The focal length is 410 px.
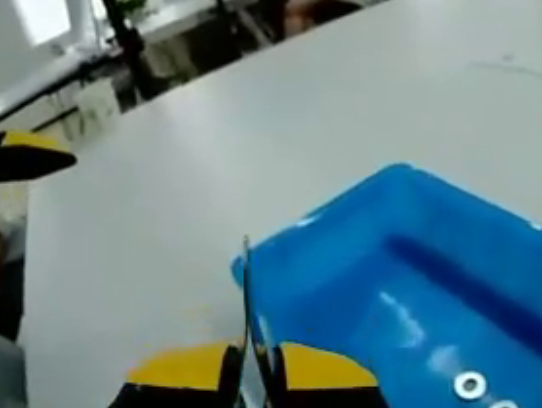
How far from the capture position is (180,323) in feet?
0.850

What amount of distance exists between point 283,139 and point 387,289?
239 mm

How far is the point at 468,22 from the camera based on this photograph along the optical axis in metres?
0.591

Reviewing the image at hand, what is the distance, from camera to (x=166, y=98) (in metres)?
0.692

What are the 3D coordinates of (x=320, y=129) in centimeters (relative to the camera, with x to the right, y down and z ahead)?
(5.3, -7.7, 42.6)

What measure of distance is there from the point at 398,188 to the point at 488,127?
0.539ft

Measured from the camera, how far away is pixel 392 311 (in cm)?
21.9

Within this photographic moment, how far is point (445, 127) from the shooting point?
358 mm

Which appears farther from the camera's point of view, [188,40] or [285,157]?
[188,40]

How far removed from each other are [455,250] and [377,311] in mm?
56

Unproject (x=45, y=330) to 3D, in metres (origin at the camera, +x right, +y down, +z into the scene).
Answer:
(-0.173, 0.106, 0.279)

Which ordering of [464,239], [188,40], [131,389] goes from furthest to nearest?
1. [188,40]
2. [464,239]
3. [131,389]

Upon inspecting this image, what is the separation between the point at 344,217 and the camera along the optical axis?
0.236 meters

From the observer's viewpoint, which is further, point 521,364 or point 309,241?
point 309,241

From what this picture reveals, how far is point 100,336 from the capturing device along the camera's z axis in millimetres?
264

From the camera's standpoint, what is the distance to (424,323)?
206 mm

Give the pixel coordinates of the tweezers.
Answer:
(250, 319)

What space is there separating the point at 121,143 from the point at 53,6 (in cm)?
379.5
